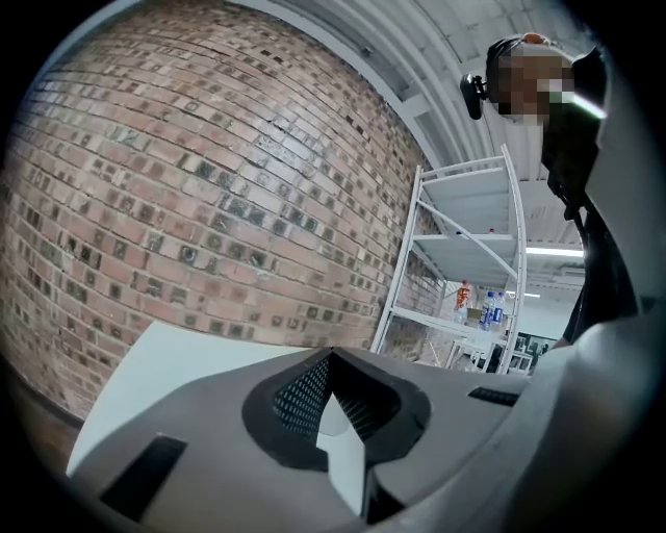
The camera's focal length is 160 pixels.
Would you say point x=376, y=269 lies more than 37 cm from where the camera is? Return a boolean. true
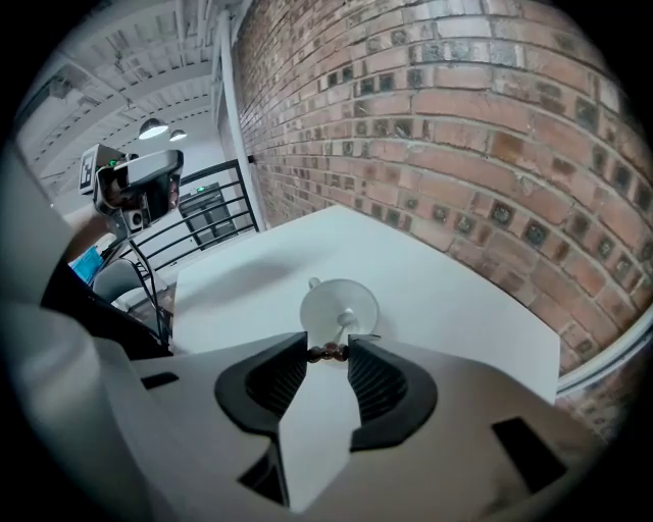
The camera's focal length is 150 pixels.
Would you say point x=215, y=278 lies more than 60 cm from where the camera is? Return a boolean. false
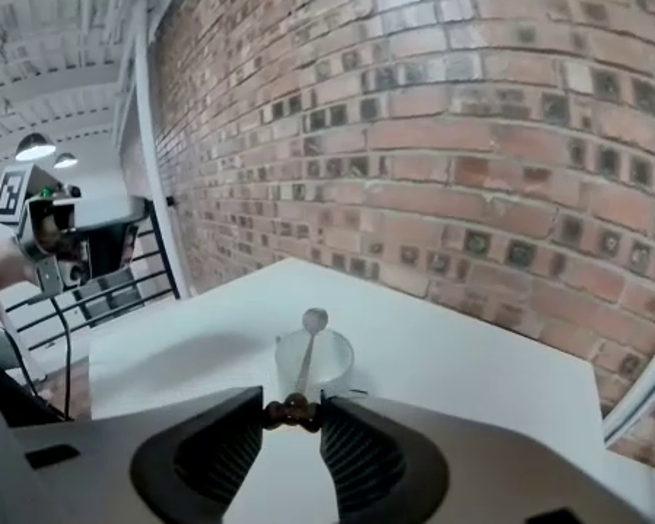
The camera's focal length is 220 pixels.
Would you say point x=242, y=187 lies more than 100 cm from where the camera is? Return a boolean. false
